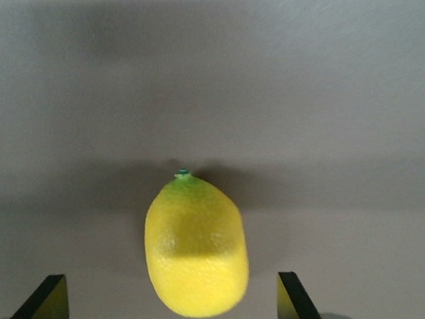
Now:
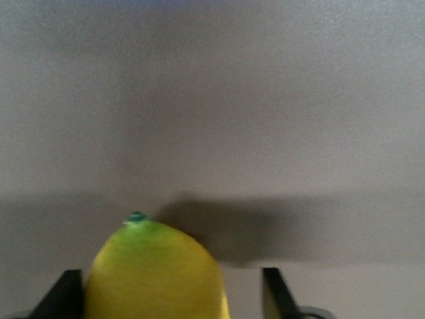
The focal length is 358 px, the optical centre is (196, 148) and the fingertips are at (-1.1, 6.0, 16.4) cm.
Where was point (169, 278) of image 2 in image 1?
[207, 209]
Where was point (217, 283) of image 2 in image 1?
[238, 219]
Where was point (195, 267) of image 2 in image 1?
[225, 206]
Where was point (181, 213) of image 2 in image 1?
[208, 174]
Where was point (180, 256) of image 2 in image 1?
[214, 198]
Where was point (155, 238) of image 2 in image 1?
[196, 185]
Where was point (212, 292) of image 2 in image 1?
[235, 224]
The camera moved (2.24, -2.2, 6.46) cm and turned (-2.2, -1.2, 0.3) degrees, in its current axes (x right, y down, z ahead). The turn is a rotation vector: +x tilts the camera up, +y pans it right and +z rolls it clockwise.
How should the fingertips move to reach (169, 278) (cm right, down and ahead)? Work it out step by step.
In image 1: (207, 209)
Lens distortion: small
With the camera's turn undone = (207, 209) rotated by (2.2, 1.2, -0.3) degrees = (215, 195)
Disparity in y = 195 - 278 = -83 px
Pixels from centre = 195 - 148 = 47 px
Depth = (focal length * move down - pixels from centre * move ahead) / disparity = (358 * (-2.2) - 47 * 6.46) / (-83) = (-787.6 - 303.62) / (-83) = -1091.22 / (-83) = 13.1 cm
Right of the camera = (x - centre x) * depth / focal length = (169 - 196) * 13.1 / 358 = -1.0 cm
Down from the camera = (y - centre y) * depth / focal length = (278 - 148) * 13.1 / 358 = 4.8 cm
Offset = (right, down, depth) - fingertips = (-1.0, 4.8, 13.1) - (-1.1, 6.0, 16.4) = (0.1, -1.2, -3.3) cm
Would closing now pinch that exact spot? maybe
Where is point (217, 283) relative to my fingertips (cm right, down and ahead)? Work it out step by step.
In image 1: (238, 219)
Lens distortion: small
With the camera's turn undone = (238, 219) rotated by (2.2, 1.2, -0.3) degrees = (246, 205)
Disparity in y = 205 - 283 = -78 px
Pixels from centre = 205 - 148 = 57 px
Depth = (focal length * move down - pixels from centre * move ahead) / disparity = (358 * (-2.2) - 57 * 6.46) / (-78) = (-787.6 - 368.22) / (-78) = -1155.82 / (-78) = 14.8 cm
Right of the camera = (x - centre x) * depth / focal length = (217 - 196) * 14.8 / 358 = 0.9 cm
Down from the camera = (y - centre y) * depth / focal length = (283 - 148) * 14.8 / 358 = 5.6 cm
Offset = (right, down, depth) - fingertips = (0.9, 5.6, 14.8) - (-1.1, 6.0, 16.4) = (2.0, -0.4, -1.6) cm
Would closing now pinch that exact spot? yes
